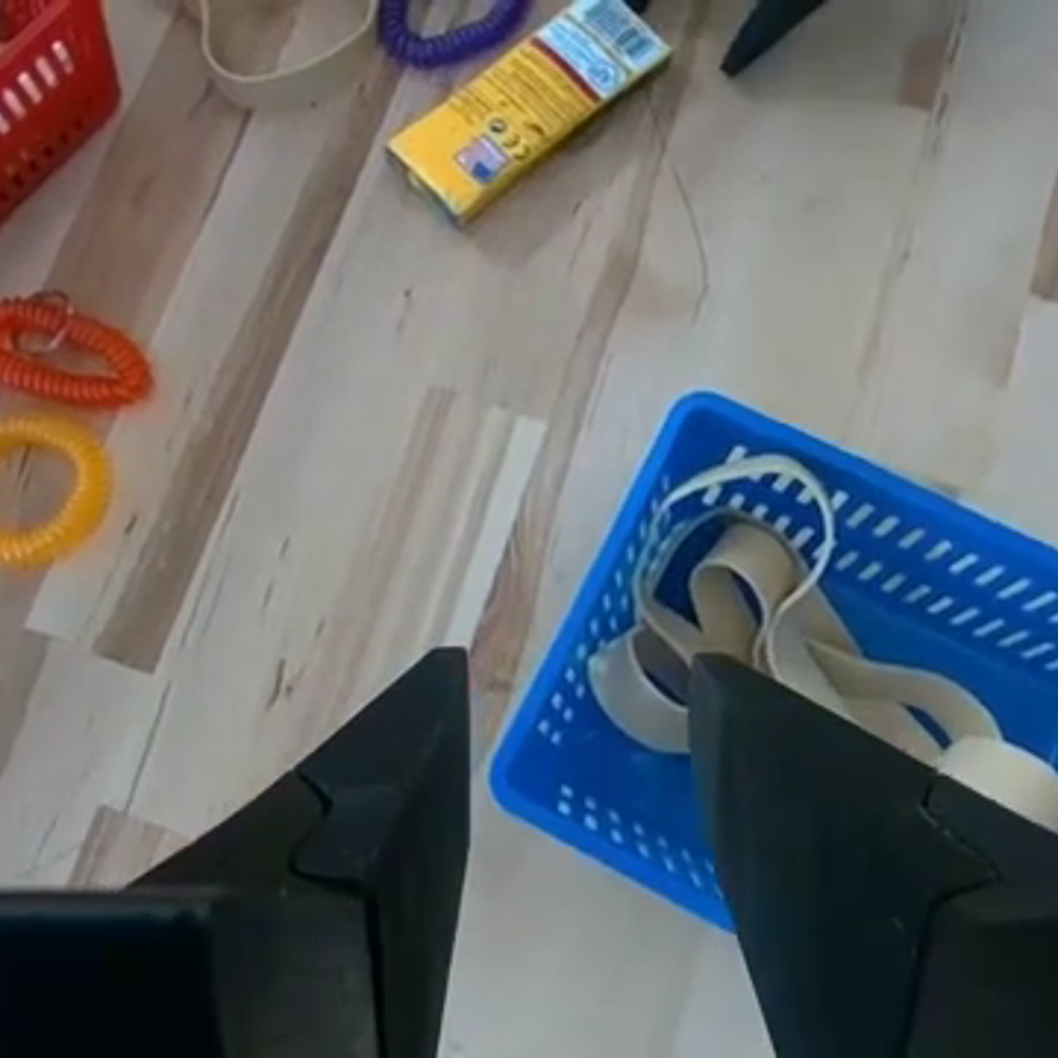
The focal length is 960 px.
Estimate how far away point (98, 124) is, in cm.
32.9
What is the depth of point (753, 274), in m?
0.308
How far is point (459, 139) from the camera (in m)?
0.306
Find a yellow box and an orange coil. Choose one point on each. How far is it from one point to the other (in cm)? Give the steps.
Yellow box: pixel (501, 121), depth ≈ 30.7 cm
Orange coil: pixel (13, 318), depth ≈ 30.6 cm
Difference across the image ≈ 17.0 cm
Depth difference = 30.7 − 30.6 = 0.1 cm
Straight-line distance = √(difference across the image² + depth difference²) = √(17.0² + 0.1²) = 17.0 cm
